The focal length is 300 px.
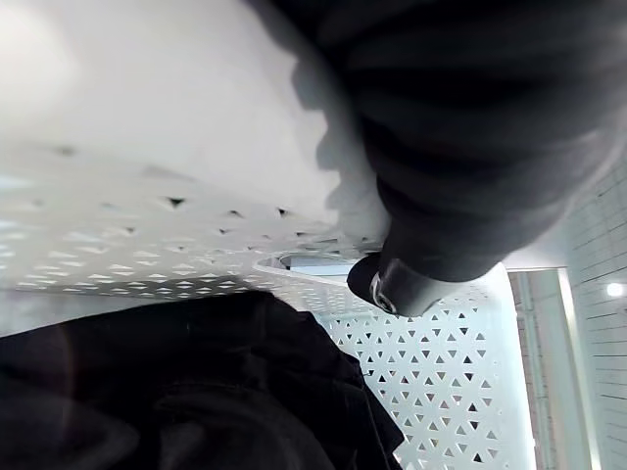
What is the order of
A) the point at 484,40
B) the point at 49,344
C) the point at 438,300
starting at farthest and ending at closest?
the point at 49,344, the point at 438,300, the point at 484,40

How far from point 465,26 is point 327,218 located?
45 mm

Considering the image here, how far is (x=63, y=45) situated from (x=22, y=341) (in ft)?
0.47

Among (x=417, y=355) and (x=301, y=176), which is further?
(x=417, y=355)

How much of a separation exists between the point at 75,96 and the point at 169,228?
0.115 ft

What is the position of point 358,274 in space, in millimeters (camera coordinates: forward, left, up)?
(126, -16, -12)

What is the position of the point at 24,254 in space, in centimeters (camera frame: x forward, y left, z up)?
(8.1, 8.2, -0.2)

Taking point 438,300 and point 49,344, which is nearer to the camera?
point 438,300

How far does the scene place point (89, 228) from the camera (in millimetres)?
64

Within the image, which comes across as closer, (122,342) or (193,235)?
(193,235)

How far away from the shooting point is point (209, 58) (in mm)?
36

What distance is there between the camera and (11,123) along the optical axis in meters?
0.03

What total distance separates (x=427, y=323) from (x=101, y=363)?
23.4cm

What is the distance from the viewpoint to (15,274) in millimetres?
107

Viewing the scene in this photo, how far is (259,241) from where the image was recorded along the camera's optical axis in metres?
0.09

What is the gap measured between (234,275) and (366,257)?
6.8 centimetres

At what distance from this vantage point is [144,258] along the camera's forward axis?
10.9 centimetres

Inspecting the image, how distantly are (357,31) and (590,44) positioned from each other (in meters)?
0.03

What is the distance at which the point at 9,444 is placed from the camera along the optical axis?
9.5 centimetres

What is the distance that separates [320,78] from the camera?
0.142 feet

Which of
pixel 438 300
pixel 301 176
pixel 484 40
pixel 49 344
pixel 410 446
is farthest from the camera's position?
pixel 410 446

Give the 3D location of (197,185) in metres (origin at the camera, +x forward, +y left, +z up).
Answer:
(0.049, 0.021, 0.010)

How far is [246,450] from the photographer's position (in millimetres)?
122
